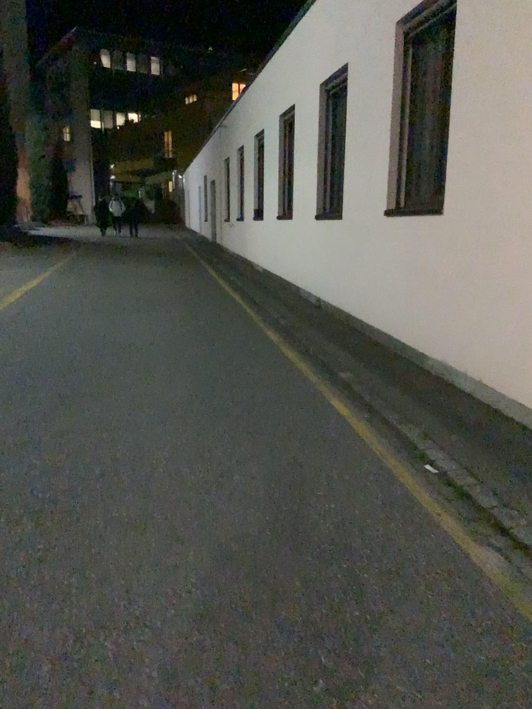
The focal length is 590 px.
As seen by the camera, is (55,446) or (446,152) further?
(446,152)

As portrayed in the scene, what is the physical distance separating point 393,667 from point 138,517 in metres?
1.29

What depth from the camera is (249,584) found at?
2242mm

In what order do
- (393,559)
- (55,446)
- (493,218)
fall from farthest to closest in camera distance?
(493,218)
(55,446)
(393,559)

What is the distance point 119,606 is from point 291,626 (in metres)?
0.61

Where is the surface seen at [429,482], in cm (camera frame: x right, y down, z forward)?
(88, 72, 317)

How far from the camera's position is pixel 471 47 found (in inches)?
165

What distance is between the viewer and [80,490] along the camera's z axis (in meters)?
2.90

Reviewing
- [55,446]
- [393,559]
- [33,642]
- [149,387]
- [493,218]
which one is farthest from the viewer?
[149,387]

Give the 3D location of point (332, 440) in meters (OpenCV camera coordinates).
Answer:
(0.42, 0.58, 3.69)

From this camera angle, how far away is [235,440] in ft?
11.9

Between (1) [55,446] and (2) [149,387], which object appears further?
(2) [149,387]

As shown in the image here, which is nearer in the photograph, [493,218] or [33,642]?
[33,642]

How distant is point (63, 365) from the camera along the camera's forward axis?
4.99 metres

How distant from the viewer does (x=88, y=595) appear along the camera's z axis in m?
2.14

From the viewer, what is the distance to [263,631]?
2000 mm

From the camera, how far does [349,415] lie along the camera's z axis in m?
4.12

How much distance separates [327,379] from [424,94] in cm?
253

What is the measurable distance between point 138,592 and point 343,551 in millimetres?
858

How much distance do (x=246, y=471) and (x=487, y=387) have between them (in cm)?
197

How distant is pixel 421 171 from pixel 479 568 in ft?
11.6

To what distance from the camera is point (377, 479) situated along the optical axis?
318 cm

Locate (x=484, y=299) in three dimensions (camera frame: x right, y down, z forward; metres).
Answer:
(1.54, -0.33, 4.13)
